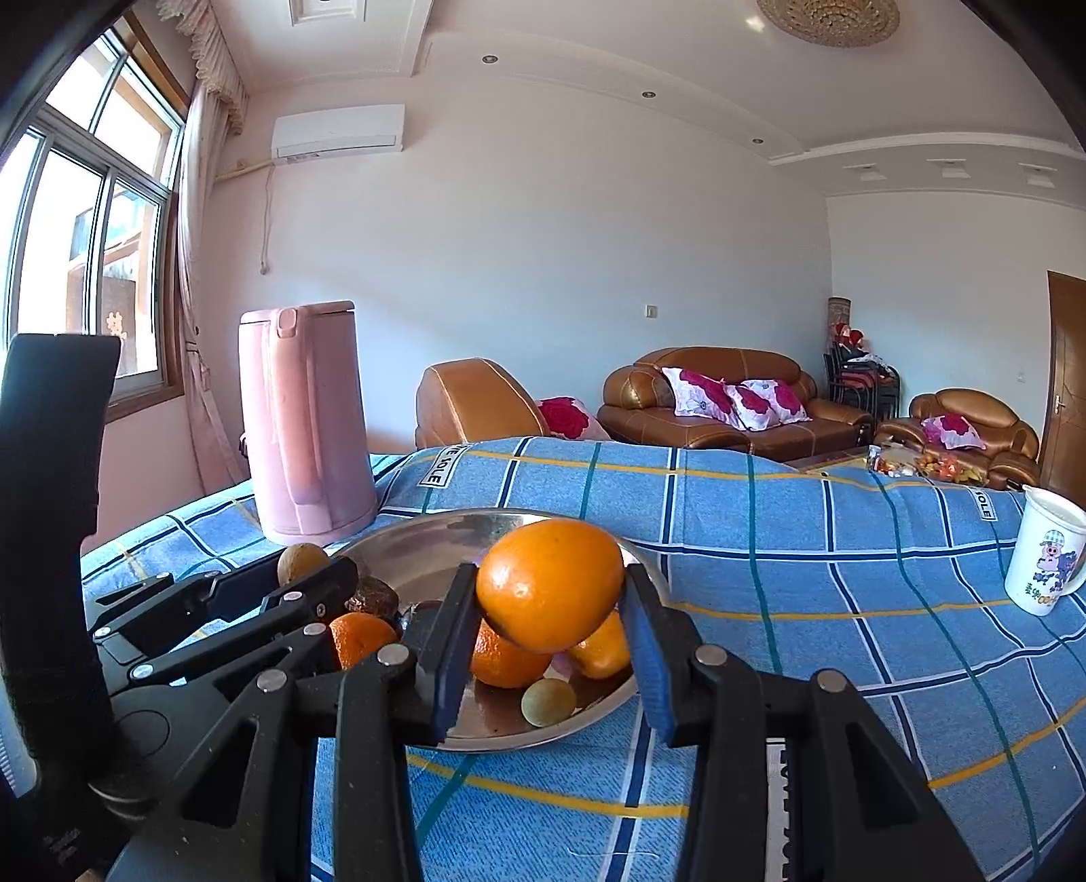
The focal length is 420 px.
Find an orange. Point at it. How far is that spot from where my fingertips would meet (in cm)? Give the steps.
Where the fingertips would meet: pixel (551, 582), depth ≈ 12.9 cm
Orange: pixel (548, 583), depth ≈ 9.5 cm
Ahead = object depth − fingertip depth = 9.5 − 12.9 = -3.4 cm
Right of the fingertips ≈ -0.1 cm
Down from the fingertips ≈ -0.9 cm
Total distance = √(ahead² + right² + down²) = √((-3.4)² + (-0.1)² + (-0.9)²) = 3.5 cm
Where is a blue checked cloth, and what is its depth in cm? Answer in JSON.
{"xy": [873, 577], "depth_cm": 27.1}
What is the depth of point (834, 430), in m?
2.491
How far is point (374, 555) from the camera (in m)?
0.294
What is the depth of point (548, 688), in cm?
18.4
